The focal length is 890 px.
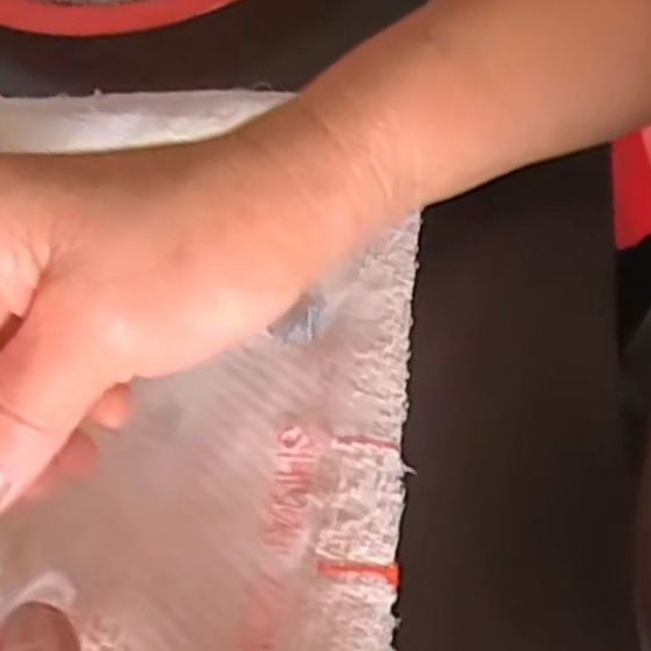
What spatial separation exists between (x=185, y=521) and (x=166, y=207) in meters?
0.132

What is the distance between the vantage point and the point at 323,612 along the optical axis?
0.277 m

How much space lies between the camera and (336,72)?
0.241m

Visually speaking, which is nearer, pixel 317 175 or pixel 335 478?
pixel 317 175

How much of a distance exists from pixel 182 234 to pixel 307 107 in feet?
0.174

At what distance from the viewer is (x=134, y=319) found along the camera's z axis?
0.656 ft

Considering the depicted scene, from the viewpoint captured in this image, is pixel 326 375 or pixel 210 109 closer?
pixel 326 375

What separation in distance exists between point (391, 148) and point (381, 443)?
0.101 m

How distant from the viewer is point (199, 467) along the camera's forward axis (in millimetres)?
305

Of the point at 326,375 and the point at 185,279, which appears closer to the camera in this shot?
the point at 185,279

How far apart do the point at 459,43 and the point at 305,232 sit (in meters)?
0.078

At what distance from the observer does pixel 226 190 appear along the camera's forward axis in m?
0.211

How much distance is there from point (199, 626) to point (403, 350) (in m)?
0.103

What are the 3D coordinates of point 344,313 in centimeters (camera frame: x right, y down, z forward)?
(0.7, -0.5, 30.8)

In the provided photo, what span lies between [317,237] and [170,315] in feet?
0.132

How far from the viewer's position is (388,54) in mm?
242

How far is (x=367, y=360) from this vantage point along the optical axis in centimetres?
29.8

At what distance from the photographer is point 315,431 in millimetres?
296

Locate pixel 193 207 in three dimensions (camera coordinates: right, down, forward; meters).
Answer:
(-0.030, -0.027, 0.206)

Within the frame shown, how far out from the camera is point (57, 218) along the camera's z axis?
19.5 cm

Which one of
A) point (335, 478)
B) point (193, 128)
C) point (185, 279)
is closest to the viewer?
point (185, 279)

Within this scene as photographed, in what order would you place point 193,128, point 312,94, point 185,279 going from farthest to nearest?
point 193,128, point 312,94, point 185,279

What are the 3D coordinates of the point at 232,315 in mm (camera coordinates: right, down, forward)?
(-21, -3, 213)
